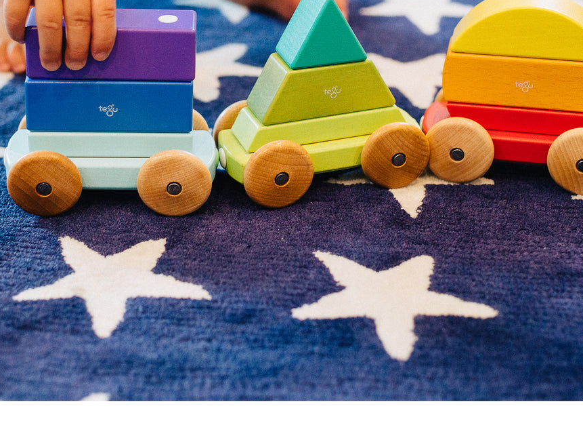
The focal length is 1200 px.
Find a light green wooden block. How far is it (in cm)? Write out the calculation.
Location: (317, 152)
Endpoints: (220, 159), (416, 123)
Size in pixels = √((416 − 220)² + (159 − 123)²) = 199 px
Real size ≈ 10.7 cm
Depth = focal length × real size / size in pixels = 1200 × 10.7 / 199 = 64.5 cm
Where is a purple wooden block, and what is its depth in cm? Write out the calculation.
Location: (131, 49)
Endpoints: (26, 62), (196, 41)
Size in pixels = √((196 − 26)² + (62 − 41)²) = 171 px
Real size ≈ 8.8 cm
Depth = focal length × real size / size in pixels = 1200 × 8.8 / 171 = 61.8 cm
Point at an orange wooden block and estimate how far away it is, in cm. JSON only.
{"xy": [527, 83], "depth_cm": 65.3}
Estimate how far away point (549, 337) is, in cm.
55.3
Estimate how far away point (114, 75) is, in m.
0.617
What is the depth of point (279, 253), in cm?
59.7
